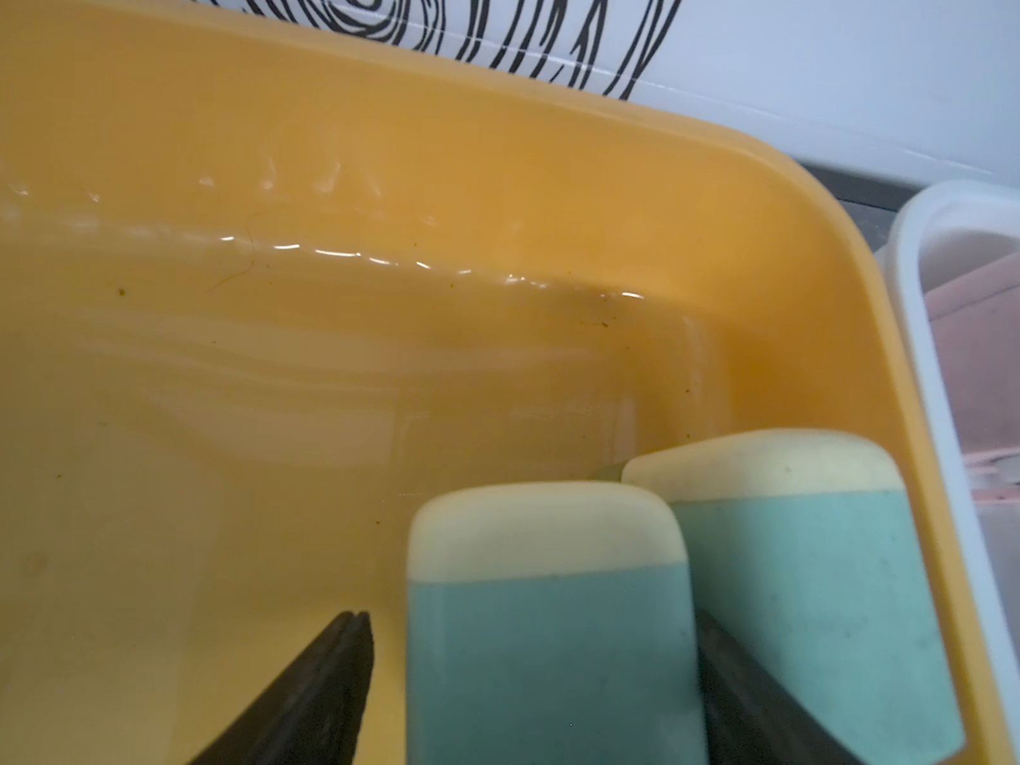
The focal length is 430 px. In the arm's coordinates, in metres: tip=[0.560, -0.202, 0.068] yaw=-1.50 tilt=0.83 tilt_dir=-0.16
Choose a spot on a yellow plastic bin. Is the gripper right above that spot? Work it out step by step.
Yellow plastic bin: pixel (308, 280)
Going straight down, the gripper lands at: (519, 628)
Gap right in the picture ≈ -0.068 m
Gap up in the picture ≈ 0.104 m
Picture right, in the arm's axes = (cos(yaw), sin(yaw)) = (cos(-1.50), sin(-1.50)) = (0.071, -0.997)
Picture up, in the arm's axes = (-sin(yaw), cos(yaw)) = (0.997, 0.071)
Move = gap right × picture right + gap up × picture up = -0.068 × (0.071, -0.997) + 0.104 × (0.997, 0.071) = (0.099, 0.075) m
Goal = tip + move = (0.560, -0.202) + (0.099, 0.075) = (0.659, -0.127) m
Distance to move = √(0.099² + 0.075²) = 0.124 m
Lined up (within 0.02 m)? 0.124 ≥ 0.02, so no
